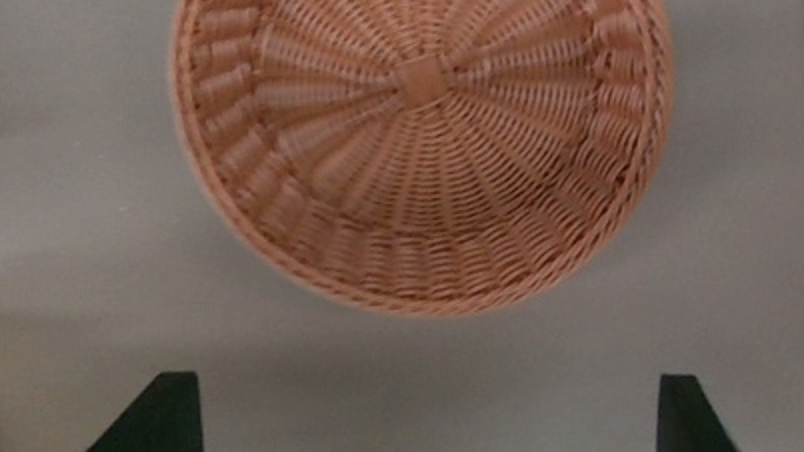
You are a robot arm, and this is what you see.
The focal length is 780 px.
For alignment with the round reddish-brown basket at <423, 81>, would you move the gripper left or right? left
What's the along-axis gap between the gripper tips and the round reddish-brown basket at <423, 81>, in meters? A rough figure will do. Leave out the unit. 0.34
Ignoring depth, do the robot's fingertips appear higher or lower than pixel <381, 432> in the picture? higher
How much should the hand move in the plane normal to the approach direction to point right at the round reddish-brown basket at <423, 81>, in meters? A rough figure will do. left: 0.03, then up: 0.03
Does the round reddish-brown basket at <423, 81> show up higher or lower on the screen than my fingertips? higher
